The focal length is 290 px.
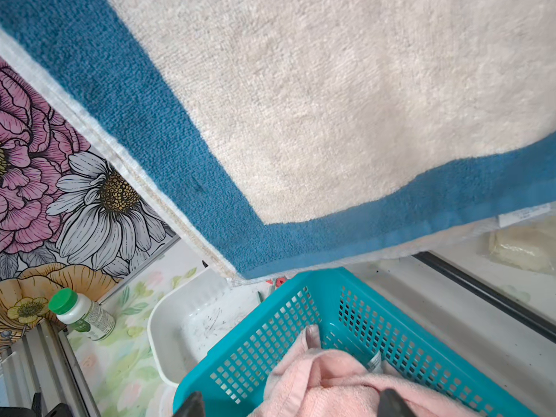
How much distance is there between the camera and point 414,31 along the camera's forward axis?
0.16 m

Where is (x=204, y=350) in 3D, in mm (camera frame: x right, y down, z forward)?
(-121, 222, 464)

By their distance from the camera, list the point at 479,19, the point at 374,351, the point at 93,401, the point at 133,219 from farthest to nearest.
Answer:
1. the point at 133,219
2. the point at 93,401
3. the point at 374,351
4. the point at 479,19

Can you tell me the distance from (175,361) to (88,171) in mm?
371

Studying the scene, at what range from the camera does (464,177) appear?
22.0 cm

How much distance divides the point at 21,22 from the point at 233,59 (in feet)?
0.33

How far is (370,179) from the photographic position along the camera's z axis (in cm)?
23.0

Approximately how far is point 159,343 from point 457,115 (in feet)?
1.52

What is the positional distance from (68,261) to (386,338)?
614 mm

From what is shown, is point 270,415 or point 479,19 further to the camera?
point 270,415

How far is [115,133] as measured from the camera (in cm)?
19.4

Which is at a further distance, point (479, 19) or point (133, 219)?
point (133, 219)

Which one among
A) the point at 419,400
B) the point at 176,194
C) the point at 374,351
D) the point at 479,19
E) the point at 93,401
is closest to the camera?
the point at 479,19

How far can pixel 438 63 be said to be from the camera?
0.17m

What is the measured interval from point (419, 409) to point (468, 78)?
29.9cm

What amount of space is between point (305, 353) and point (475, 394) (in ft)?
0.60

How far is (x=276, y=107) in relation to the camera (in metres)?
0.19

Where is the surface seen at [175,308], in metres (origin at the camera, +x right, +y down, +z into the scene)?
(-0.175, 0.161, 0.489)

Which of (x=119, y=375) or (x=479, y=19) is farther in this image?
(x=119, y=375)

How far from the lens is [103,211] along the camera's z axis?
60.8cm

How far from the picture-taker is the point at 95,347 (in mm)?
521

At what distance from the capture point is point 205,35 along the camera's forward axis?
164mm

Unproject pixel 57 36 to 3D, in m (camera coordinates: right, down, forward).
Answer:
(-0.112, -0.080, 0.160)
